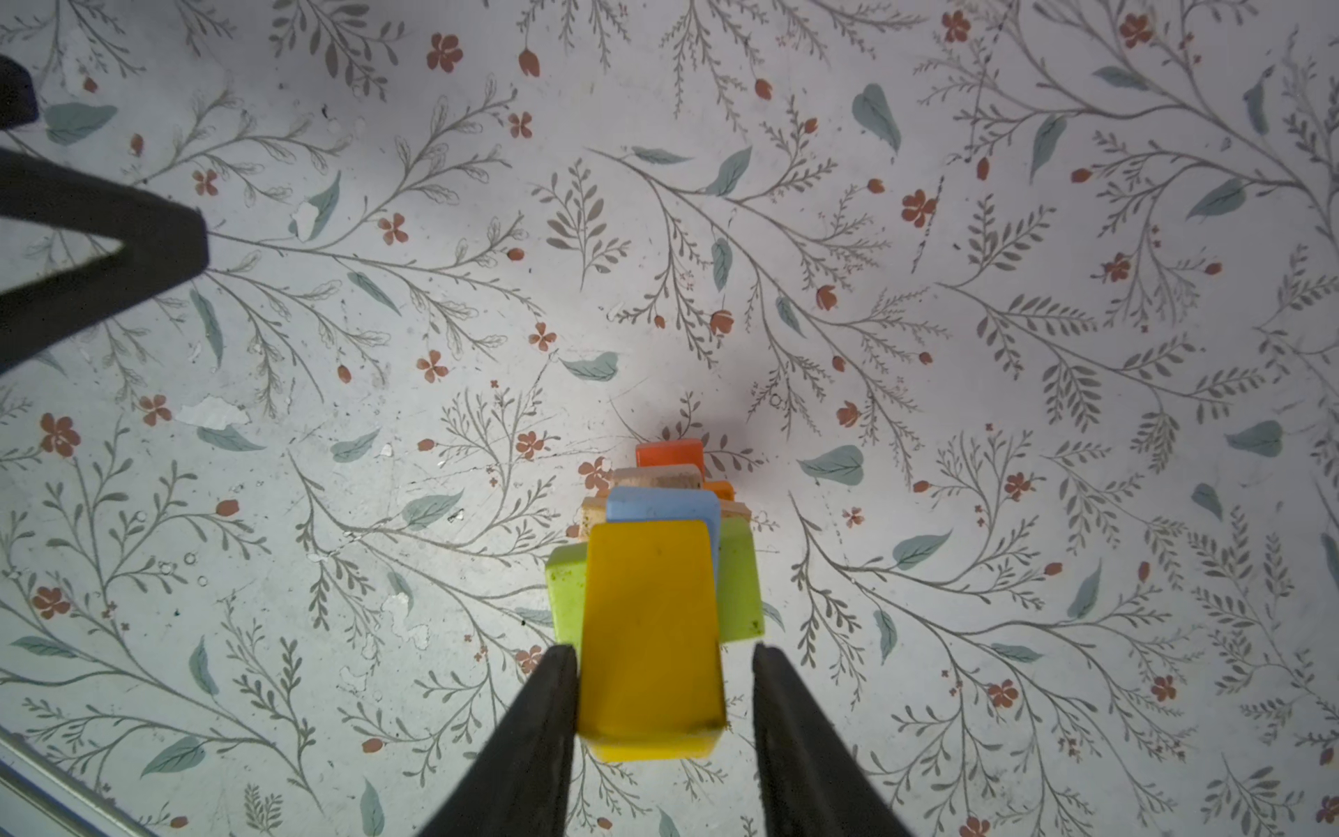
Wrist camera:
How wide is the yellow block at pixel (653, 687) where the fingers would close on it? 1.1 inches
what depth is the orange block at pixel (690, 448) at 8.1 inches
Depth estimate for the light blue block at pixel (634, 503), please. 4.6 inches
